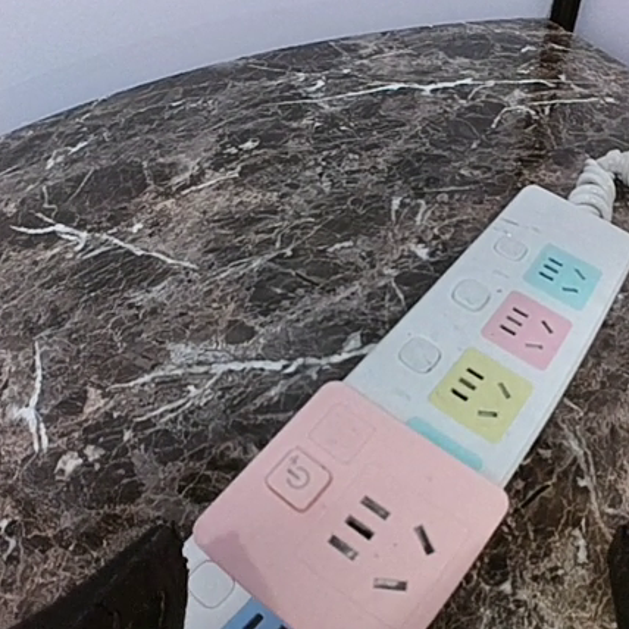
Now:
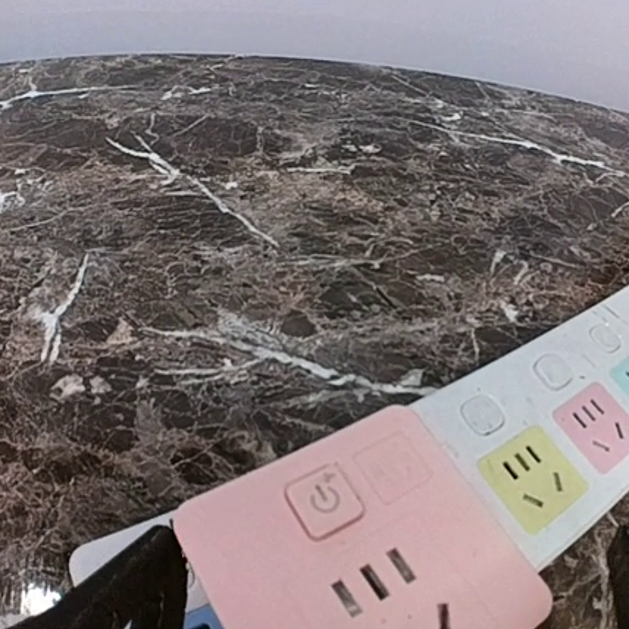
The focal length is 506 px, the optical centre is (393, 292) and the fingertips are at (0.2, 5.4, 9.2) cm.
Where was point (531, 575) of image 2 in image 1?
[482, 481]
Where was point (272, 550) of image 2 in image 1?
[274, 531]
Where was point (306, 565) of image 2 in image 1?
[303, 532]
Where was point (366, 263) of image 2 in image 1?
[279, 254]
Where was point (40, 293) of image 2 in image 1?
[10, 393]
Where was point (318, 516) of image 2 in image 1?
[297, 493]
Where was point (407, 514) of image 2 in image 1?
[366, 466]
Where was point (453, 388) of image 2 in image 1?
[387, 341]
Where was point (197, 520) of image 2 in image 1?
[210, 530]
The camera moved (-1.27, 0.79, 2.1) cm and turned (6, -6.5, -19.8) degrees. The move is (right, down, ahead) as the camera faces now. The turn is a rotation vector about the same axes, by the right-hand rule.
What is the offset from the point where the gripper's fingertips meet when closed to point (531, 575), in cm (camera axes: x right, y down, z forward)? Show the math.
Same point in image 1: (482, 481)
Lens distortion: too large to triangulate
Depth by eye ≈ 9.1 cm
Right of the camera ≈ 2.8 cm
Down from the camera ≈ 5.8 cm
From the fingertips = (right, down, depth) − fingertips = (2.8, 5.8, 9.1) − (0.2, 5.4, 9.2) = (2.6, 0.4, -0.1) cm
Between the fingers? maybe
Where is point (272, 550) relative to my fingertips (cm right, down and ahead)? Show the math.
Same point in image 1: (274, 531)
Lens distortion: too large to triangulate
Depth by eye ≈ 8.5 cm
Right of the camera ≈ -2.3 cm
Down from the camera ≈ 4.9 cm
From the fingertips = (right, down, depth) − fingertips = (-2.3, 4.9, 8.5) − (0.2, 5.4, 9.2) = (-2.5, -0.5, -0.7) cm
Between the fingers? maybe
